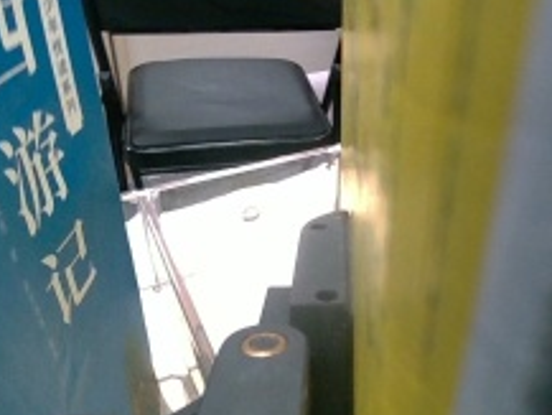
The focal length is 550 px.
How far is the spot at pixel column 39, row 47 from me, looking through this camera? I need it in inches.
5.4 in

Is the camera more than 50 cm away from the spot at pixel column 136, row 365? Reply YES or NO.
NO

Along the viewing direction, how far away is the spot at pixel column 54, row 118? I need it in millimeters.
147 mm

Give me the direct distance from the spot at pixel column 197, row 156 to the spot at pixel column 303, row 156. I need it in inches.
33.6 in

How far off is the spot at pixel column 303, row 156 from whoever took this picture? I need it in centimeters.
22.0 cm

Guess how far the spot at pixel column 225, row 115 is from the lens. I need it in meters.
1.100 m

